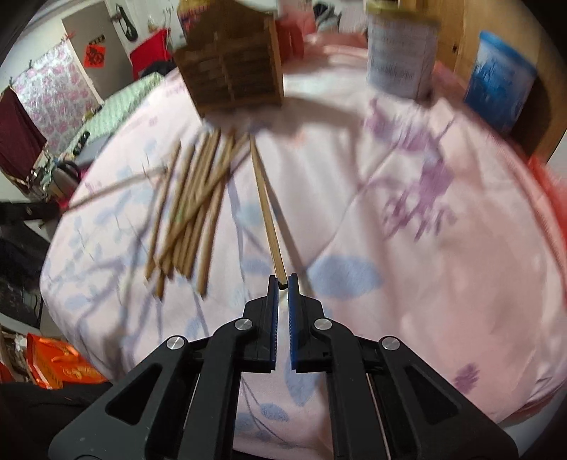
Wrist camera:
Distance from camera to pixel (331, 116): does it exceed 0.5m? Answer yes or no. no
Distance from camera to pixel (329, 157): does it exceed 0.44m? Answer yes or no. no
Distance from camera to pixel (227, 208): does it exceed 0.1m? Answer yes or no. yes
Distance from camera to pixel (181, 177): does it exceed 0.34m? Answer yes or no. no
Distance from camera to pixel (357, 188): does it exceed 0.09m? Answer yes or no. yes
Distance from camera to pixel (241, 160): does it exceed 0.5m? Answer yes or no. no
